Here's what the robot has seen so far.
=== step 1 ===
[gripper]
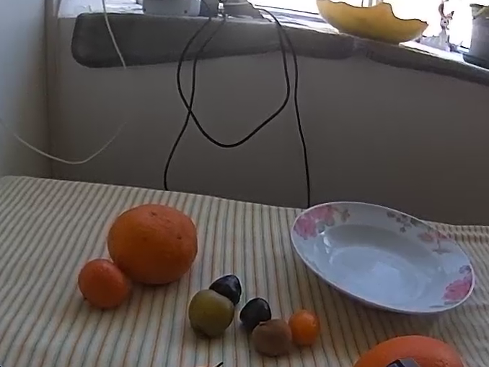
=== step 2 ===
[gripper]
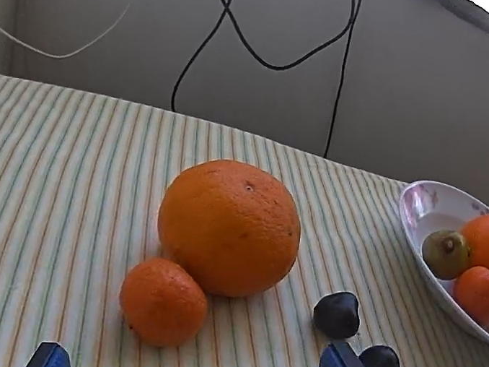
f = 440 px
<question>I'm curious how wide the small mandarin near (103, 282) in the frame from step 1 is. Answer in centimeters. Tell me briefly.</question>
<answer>Looks like 4.1 cm.</answer>
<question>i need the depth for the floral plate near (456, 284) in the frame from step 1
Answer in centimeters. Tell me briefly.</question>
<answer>Roughly 33.3 cm.</answer>
